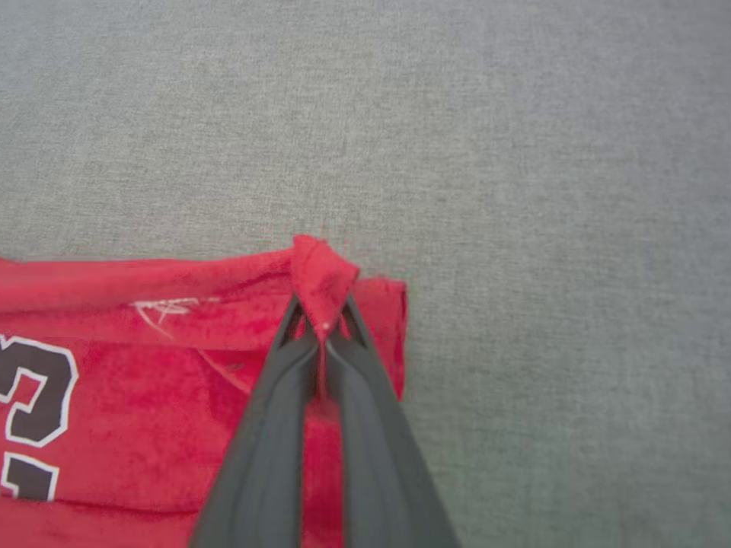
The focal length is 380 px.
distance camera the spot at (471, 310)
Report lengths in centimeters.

Roughly 15.1 cm.

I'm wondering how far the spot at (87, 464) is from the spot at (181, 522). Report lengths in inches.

1.9 in

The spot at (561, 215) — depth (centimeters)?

I'd say 16.2 cm.

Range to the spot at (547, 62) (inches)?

It's 7.5 in away.

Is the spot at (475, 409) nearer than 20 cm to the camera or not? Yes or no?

yes

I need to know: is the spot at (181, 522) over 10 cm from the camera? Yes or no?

yes

